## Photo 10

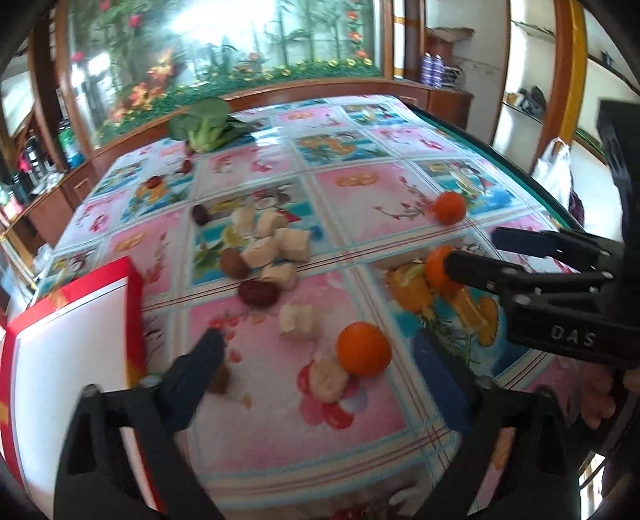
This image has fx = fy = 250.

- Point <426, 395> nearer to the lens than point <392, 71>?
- Yes.
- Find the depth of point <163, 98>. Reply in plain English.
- The estimated depth of point <163, 98> from the camera is 86 centimeters.
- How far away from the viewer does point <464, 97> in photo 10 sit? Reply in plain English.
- The z-distance from the camera to point <464, 97> in photo 10 is 110 centimeters.
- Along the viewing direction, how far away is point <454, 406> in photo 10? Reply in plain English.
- In camera coordinates, point <454, 406> in photo 10 has a depth of 6 centimeters.
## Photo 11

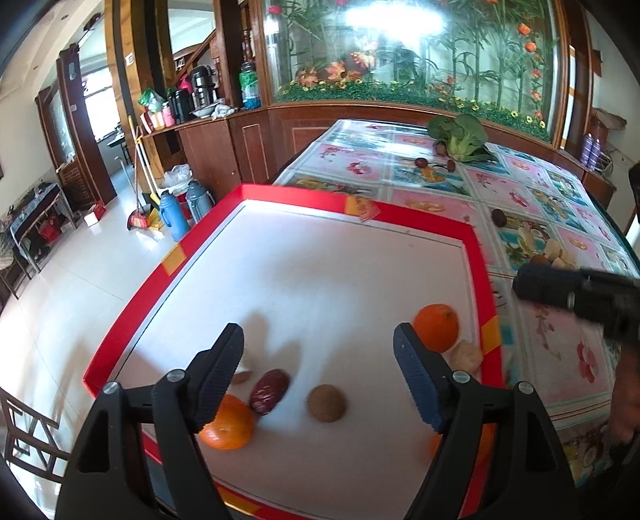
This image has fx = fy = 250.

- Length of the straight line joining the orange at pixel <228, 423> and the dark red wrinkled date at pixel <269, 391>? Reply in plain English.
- Going straight from the orange at pixel <228, 423> to the dark red wrinkled date at pixel <269, 391> covers 3 centimeters.
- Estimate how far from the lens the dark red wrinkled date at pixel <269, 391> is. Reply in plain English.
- The image puts the dark red wrinkled date at pixel <269, 391> at a depth of 13 centimeters.
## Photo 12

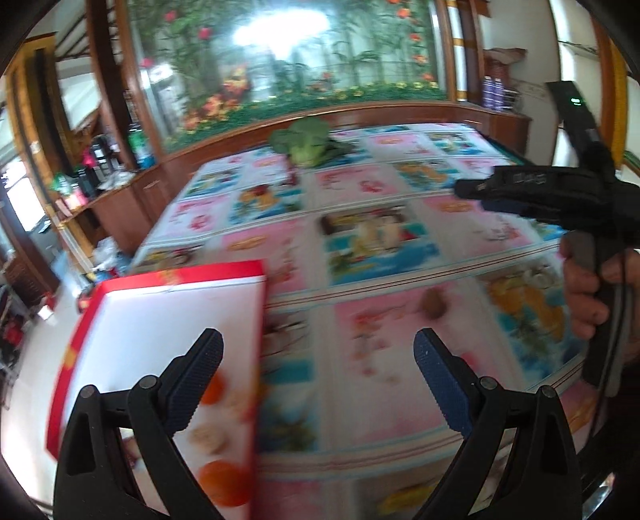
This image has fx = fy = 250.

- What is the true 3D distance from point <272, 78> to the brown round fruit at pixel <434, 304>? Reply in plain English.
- Taking depth into account, point <272, 78> and the brown round fruit at pixel <434, 304> are 136 centimeters apart.
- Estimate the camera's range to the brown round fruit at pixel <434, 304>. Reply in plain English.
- The camera is separated from the brown round fruit at pixel <434, 304> by 20 centimeters.
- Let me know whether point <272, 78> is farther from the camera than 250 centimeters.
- No.
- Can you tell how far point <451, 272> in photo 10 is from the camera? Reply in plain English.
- Looking through the camera, point <451, 272> in photo 10 is about 14 centimeters away.
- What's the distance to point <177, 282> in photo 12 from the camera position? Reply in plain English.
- The camera is separated from point <177, 282> in photo 12 by 25 centimeters.
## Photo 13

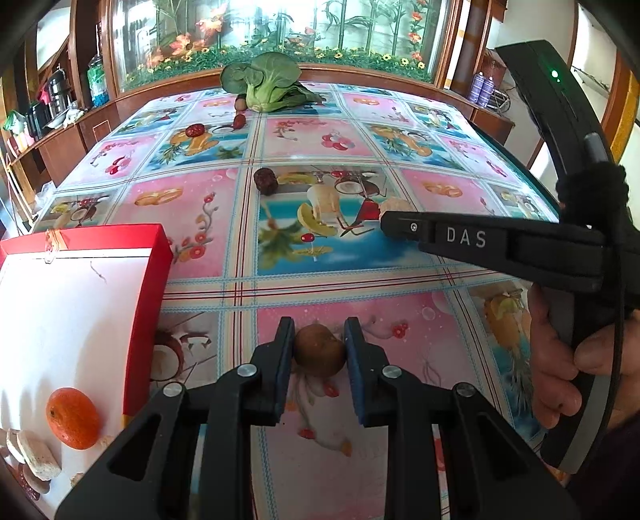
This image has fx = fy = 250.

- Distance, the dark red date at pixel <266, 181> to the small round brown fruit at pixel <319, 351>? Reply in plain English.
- The segment joining the dark red date at pixel <266, 181> and the small round brown fruit at pixel <319, 351> has a length of 14 centimeters.
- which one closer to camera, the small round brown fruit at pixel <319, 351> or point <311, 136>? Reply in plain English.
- Between the small round brown fruit at pixel <319, 351> and point <311, 136>, the one closer to the camera is the small round brown fruit at pixel <319, 351>.
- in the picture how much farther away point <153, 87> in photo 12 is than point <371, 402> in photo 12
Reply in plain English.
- The front-to-back separation from point <371, 402> in photo 12 back to point <153, 87> in photo 12 is 75 centimeters.
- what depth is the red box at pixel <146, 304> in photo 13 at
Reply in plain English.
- The image puts the red box at pixel <146, 304> in photo 13 at a depth of 11 centimeters.
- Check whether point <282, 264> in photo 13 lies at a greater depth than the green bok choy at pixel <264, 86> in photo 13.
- No.
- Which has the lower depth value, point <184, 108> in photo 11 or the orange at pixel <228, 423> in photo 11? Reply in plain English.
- Of point <184, 108> in photo 11 and the orange at pixel <228, 423> in photo 11, the one in front from the camera's view is the orange at pixel <228, 423> in photo 11.
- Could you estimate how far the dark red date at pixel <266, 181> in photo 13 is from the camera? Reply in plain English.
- The image puts the dark red date at pixel <266, 181> in photo 13 at a depth of 19 centimeters.
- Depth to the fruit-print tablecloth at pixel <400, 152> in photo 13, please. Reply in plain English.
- Seen from the camera, the fruit-print tablecloth at pixel <400, 152> in photo 13 lies at a depth of 27 centimeters.
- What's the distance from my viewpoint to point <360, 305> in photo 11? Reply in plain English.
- Point <360, 305> in photo 11 is at a depth of 18 centimeters.
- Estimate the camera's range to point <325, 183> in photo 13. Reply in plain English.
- Seen from the camera, point <325, 183> in photo 13 lies at a depth of 21 centimeters.
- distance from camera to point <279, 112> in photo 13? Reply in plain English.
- As far as I can tell, point <279, 112> in photo 13 is 33 centimeters from the camera.
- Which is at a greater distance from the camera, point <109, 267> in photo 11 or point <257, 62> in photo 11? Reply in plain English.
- Of point <109, 267> in photo 11 and point <257, 62> in photo 11, the one sitting further away is point <109, 267> in photo 11.
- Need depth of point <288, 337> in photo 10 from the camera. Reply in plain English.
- Point <288, 337> in photo 10 appears at a camera distance of 15 centimeters.
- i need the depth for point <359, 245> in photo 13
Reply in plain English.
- Point <359, 245> in photo 13 lies at roughly 17 centimeters from the camera.
